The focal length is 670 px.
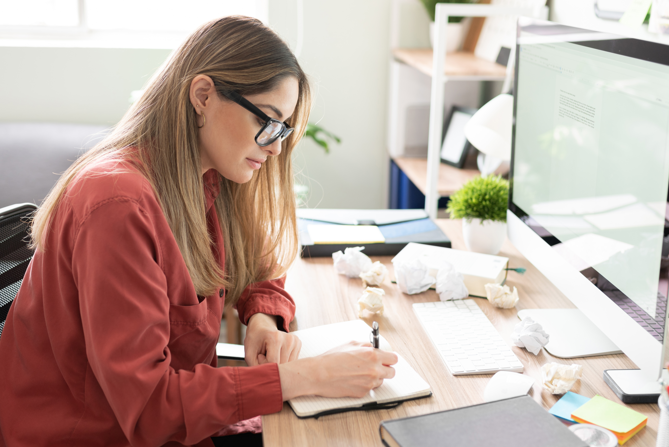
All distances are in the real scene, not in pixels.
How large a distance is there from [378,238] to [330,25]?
1.30 metres

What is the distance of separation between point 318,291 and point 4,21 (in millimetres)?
2021

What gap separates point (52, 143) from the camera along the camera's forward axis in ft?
7.64

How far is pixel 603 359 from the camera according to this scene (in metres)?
1.04

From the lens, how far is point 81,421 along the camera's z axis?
93cm

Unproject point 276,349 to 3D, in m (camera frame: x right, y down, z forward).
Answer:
(-0.09, 0.19, 1.05)

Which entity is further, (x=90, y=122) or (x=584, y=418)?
(x=90, y=122)

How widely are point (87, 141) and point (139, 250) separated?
63.0 inches

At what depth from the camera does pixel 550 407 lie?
91 centimetres

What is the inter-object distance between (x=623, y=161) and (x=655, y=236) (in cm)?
12

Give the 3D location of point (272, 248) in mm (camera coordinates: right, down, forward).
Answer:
(-116, 46, 1260)

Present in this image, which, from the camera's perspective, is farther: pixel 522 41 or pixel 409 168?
pixel 409 168

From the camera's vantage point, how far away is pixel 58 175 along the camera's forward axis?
226 centimetres

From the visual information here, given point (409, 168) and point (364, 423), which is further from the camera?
point (409, 168)

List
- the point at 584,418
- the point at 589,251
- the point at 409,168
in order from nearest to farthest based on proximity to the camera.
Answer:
the point at 584,418 → the point at 589,251 → the point at 409,168

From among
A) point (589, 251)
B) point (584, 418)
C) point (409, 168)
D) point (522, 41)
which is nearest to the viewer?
point (584, 418)

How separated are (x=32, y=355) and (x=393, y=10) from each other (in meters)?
1.95

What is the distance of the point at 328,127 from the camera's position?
266cm

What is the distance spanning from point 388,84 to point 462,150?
54 centimetres

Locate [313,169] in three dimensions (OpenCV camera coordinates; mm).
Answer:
(-84, -219, 2715)

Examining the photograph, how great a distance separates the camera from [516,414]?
0.80m

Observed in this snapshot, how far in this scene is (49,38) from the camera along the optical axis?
2.61 metres

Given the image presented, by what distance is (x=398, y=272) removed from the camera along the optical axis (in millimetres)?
1289
